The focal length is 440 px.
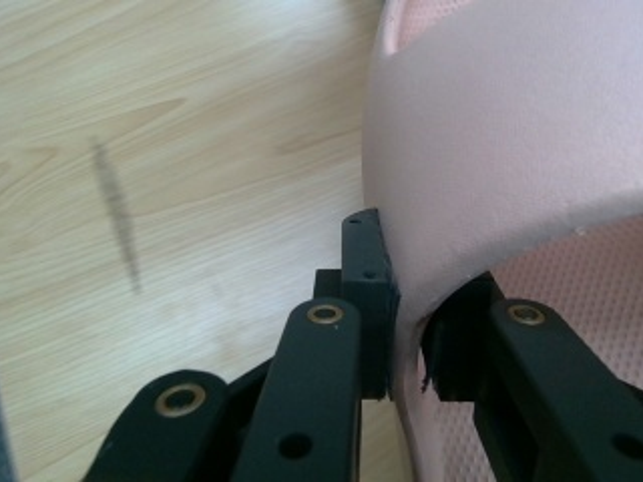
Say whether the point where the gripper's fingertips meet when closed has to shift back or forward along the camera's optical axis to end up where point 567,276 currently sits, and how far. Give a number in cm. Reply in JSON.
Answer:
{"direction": "forward", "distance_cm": 3.6}

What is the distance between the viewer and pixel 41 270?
0.220 metres

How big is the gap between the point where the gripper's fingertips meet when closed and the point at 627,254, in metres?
0.101

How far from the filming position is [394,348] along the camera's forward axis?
0.085m

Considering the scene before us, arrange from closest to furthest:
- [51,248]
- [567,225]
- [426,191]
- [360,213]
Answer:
[567,225] → [426,191] → [360,213] → [51,248]

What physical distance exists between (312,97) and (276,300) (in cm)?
11.6

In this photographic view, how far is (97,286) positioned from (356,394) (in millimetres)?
193

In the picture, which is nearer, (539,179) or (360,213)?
(539,179)

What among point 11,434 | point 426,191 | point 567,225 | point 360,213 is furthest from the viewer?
point 11,434

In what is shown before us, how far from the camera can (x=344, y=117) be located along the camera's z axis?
241mm

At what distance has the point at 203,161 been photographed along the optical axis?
23.5cm

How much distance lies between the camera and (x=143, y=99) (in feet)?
0.818

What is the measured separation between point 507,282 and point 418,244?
8.0 cm

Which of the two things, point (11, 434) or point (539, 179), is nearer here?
point (539, 179)

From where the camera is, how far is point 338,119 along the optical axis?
241mm

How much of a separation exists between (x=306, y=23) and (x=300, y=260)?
0.148 meters

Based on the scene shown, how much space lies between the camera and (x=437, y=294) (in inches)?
3.05

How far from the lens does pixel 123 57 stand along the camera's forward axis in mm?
259

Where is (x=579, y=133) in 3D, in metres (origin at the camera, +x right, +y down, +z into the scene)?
(0.041, -0.017, 0.067)

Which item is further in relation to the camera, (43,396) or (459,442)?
(43,396)

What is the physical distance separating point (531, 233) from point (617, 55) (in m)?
0.033

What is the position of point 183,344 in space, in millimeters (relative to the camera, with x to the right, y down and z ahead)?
(-63, 48, 206)

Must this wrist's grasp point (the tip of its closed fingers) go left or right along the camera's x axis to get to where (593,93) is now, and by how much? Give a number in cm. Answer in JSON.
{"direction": "right", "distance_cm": 2.6}

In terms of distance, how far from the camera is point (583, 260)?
14.9cm

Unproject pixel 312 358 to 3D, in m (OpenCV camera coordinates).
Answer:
(-0.001, 0.018, 0.065)

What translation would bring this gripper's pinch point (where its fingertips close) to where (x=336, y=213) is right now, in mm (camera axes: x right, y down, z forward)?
(-10, -16, 112)

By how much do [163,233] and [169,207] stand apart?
0.014m
